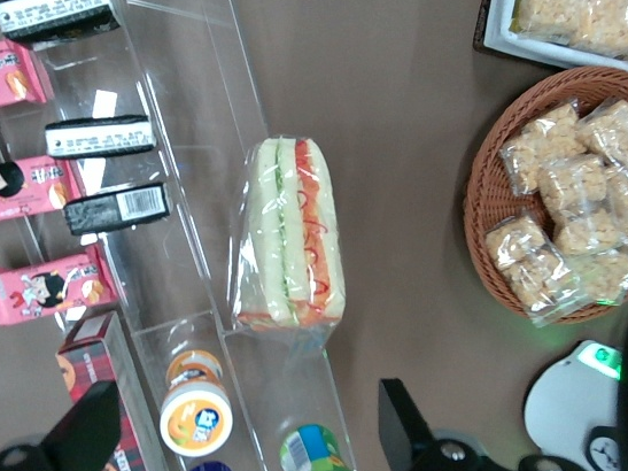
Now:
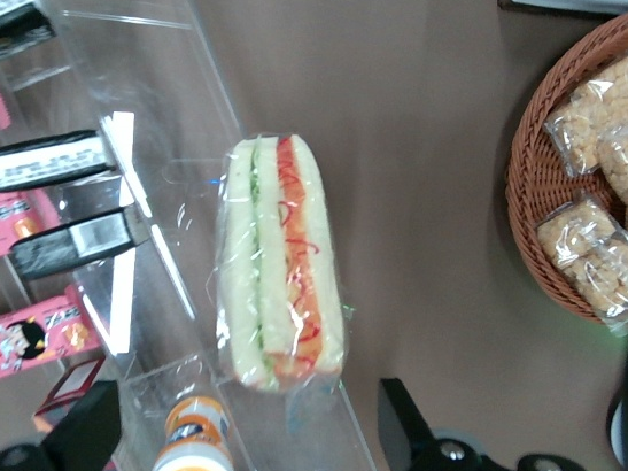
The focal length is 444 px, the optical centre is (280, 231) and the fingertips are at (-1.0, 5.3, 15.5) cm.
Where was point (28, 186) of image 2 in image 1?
[79, 156]
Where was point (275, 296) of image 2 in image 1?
[297, 260]
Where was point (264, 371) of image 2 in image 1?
[289, 313]
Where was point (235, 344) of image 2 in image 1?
[267, 291]
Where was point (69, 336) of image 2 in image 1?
[85, 290]
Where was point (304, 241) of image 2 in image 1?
[317, 223]
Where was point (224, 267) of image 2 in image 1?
[254, 236]
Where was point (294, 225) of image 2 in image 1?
[309, 210]
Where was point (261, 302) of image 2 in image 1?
[286, 264]
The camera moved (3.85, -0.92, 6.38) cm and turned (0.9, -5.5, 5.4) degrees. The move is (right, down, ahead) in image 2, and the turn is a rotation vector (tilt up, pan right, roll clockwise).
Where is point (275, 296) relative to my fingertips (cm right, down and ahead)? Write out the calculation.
Match in image 1: (297, 260)
Lens distortion: small
With the camera's turn undone = (297, 260) rotated by (-0.9, 5.5, -5.4) degrees = (343, 264)
Shift in x = 343 - 275 = 68 px
Pixels from centre = 343 - 280 = 63 px
Depth = (focal length · move right - pixels from centre · move ahead) / shift = (444 · 3.85 - 63 · 6.38) / 68 = (1709.4 - 401.94) / 68 = 1307.46 / 68 = 19.2 cm
Right of the camera = (x - centre x) · depth / focal length = (275 - 280) · 19.2 / 444 = -0.2 cm
Down from the camera = (y - centre y) · depth / focal length = (296 - 231) · 19.2 / 444 = 2.8 cm
From the fingertips = (right, down, depth) - fingertips = (-0.2, 2.8, 19.2) - (-1.0, 5.3, 15.5) = (0.8, -2.5, 3.7) cm
Would the fingertips close on that exact spot? no
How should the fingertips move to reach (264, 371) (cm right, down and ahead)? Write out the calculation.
Match in image 1: (289, 313)
Lens distortion: small
With the camera's turn undone = (289, 313) rotated by (-0.9, 5.5, -5.4) degrees = (340, 318)
Shift in x = 340 - 264 = 76 px
Pixels from centre = 340 - 280 = 60 px
Depth = (focal length · move right - pixels from centre · move ahead) / shift = (444 · 3.85 - 60 · 6.38) / 76 = (1709.4 - 382.8) / 76 = 1326.6 / 76 = 17.5 cm
Right of the camera = (x - centre x) · depth / focal length = (264 - 280) · 17.5 / 444 = -0.6 cm
Down from the camera = (y - centre y) · depth / focal length = (371 - 231) · 17.5 / 444 = 5.5 cm
From the fingertips = (right, down, depth) - fingertips = (-0.6, 5.5, 17.5) - (-1.0, 5.3, 15.5) = (0.4, 0.2, 2.0) cm
Would the fingertips close on that exact spot? no
